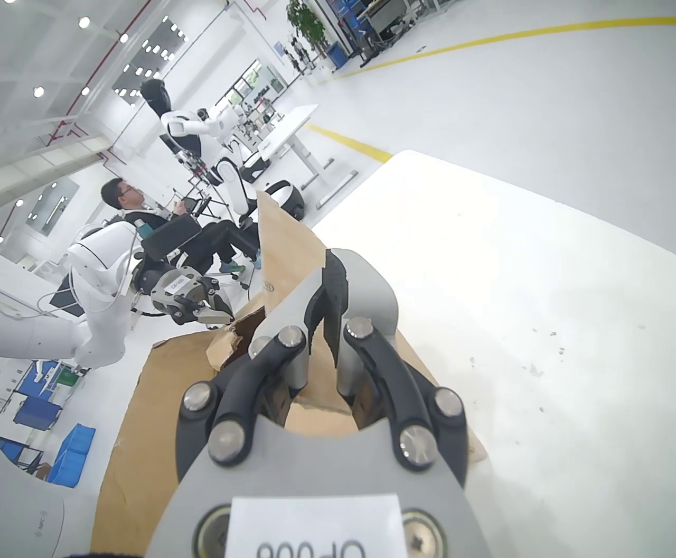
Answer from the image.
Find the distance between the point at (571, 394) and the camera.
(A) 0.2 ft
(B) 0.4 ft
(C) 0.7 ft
(C)
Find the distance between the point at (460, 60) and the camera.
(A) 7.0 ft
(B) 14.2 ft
(A)
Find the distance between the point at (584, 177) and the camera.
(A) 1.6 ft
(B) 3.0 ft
(B)
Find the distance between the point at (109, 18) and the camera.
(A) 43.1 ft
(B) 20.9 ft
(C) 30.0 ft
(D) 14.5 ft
(D)
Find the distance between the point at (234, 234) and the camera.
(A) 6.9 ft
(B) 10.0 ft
(A)
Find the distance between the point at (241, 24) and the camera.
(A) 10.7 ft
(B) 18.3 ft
(B)
